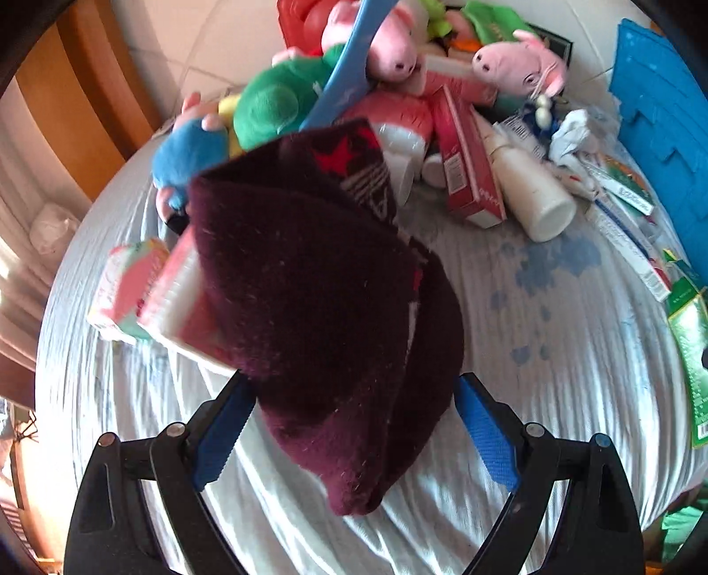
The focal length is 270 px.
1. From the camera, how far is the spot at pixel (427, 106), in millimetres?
Approximately 209 millimetres
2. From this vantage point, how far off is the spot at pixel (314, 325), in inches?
Approximately 3.9 inches
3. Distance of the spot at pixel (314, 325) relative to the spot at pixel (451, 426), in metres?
Approximately 0.103 metres
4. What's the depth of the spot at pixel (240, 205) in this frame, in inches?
Approximately 3.5 inches
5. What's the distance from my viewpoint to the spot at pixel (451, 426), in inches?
Approximately 5.4 inches
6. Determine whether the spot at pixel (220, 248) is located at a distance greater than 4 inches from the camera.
No
